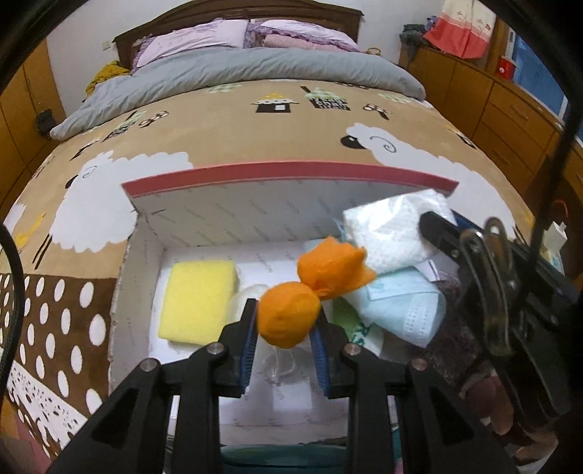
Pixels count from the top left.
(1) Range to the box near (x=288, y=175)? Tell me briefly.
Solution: The box near (x=288, y=175) sits about 15 centimetres away.
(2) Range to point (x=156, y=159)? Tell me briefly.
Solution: Point (x=156, y=159) sits about 31 centimetres away.
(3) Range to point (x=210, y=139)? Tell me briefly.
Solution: Point (x=210, y=139) sits about 34 centimetres away.
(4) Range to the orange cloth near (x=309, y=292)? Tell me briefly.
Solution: The orange cloth near (x=309, y=292) sits about 10 centimetres away.
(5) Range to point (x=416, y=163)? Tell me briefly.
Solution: Point (x=416, y=163) sits about 31 centimetres away.
